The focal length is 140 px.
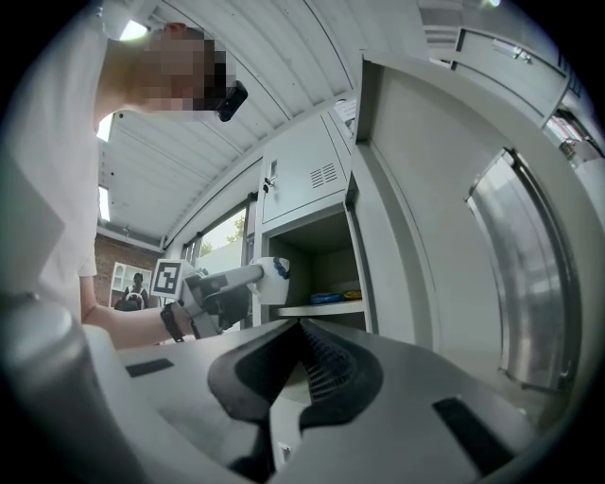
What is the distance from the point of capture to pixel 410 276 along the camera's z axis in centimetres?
9.9

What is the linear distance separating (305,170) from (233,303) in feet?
1.25

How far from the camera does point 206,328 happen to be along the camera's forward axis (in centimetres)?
18.3

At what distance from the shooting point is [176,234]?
2.53 meters

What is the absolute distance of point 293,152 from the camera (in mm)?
449

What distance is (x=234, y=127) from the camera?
3.992 ft

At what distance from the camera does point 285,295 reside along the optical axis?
284mm

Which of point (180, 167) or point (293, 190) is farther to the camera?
point (180, 167)

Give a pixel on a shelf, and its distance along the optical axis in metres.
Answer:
[322, 307], 0.314 metres

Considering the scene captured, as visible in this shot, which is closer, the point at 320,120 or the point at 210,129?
the point at 320,120

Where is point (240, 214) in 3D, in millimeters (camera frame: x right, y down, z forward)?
(-871, -435, 1880)

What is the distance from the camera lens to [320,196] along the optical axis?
1.092ft

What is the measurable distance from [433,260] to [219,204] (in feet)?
7.64

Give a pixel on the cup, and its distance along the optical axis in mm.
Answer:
(273, 280), 267 mm

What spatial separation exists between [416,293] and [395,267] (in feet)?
0.10

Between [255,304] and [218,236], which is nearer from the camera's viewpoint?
[255,304]

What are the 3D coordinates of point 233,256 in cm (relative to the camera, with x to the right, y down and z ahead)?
(-87.0, 14.4, 167.1)

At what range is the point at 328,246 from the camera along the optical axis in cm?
59.2

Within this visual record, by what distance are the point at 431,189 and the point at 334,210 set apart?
0.24 m
